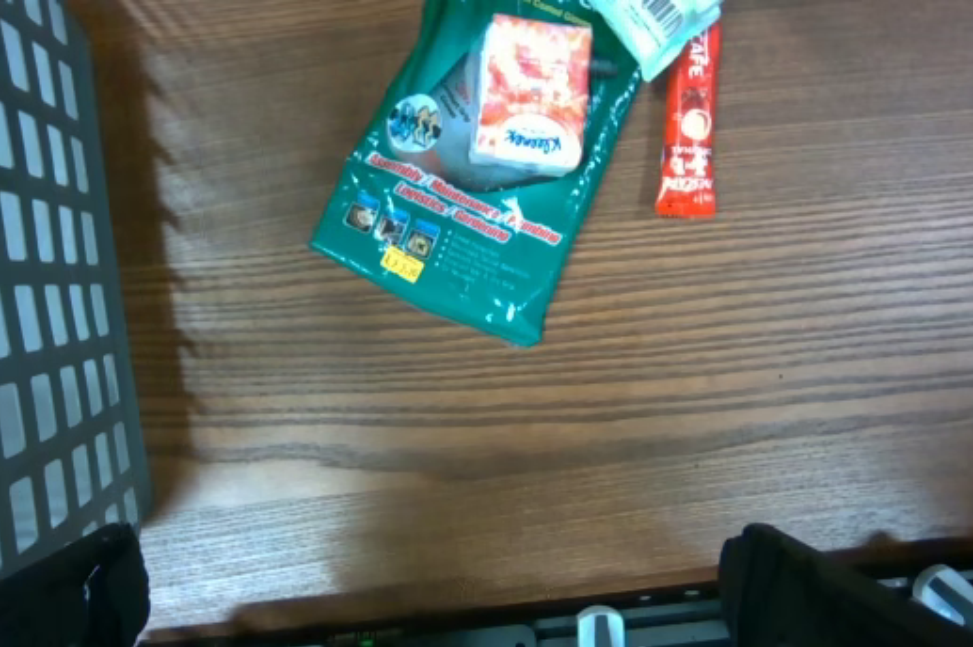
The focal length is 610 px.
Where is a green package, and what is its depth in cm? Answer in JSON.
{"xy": [446, 224], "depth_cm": 33.2}
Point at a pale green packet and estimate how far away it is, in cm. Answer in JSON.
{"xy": [659, 34], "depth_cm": 31.2}
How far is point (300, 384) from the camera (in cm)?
36.5
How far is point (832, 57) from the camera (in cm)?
34.7
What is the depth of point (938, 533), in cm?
37.6
